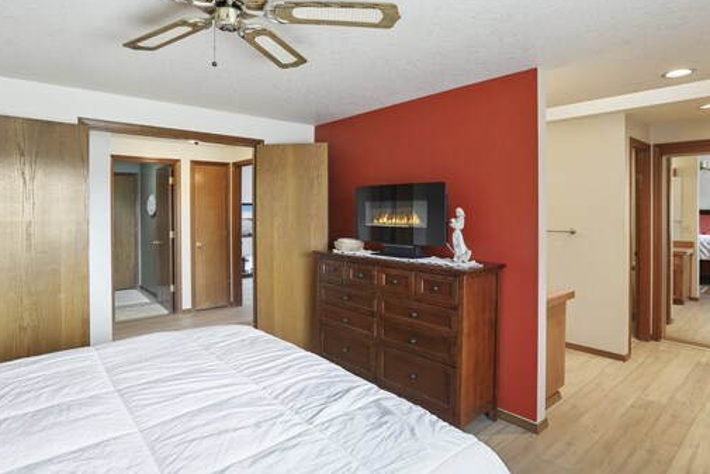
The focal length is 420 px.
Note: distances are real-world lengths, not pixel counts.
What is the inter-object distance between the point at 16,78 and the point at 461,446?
3526 millimetres

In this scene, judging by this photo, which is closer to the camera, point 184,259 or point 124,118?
point 124,118

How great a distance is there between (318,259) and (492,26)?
2.36 metres

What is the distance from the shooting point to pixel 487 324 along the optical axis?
2.78 metres

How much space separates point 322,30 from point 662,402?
11.3ft

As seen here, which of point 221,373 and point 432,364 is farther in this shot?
point 432,364

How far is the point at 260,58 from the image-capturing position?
243 centimetres

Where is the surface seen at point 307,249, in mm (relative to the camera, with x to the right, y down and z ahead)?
(-455, 114, 4023)

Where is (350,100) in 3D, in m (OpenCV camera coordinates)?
(-0.03, -1.16, 3.47)

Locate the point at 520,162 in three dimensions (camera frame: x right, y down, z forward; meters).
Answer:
(1.09, -0.49, 2.70)

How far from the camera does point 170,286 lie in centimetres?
577

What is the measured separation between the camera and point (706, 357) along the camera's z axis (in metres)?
3.88

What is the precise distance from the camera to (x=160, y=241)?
6073mm

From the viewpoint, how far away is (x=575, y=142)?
13.1ft

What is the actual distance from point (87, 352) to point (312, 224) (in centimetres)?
229

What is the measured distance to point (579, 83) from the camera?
297 centimetres

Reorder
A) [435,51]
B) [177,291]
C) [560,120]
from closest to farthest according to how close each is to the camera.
1. [435,51]
2. [560,120]
3. [177,291]

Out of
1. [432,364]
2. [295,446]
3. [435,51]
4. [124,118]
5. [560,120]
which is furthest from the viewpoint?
[560,120]

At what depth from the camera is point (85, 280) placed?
312 cm

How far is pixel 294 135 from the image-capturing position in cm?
439

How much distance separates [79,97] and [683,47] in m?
4.03

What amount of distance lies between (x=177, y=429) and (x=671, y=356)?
4.43 m

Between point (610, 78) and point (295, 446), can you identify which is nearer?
point (295, 446)
